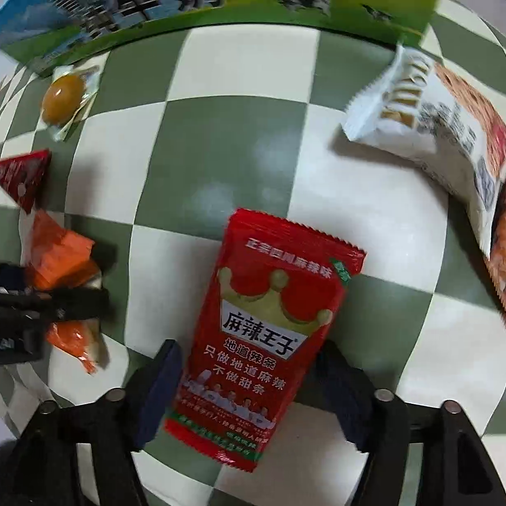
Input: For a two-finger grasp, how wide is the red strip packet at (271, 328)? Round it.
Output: Roughly 0.05 m.
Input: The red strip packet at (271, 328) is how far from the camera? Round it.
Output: Roughly 0.09 m from the viewpoint.
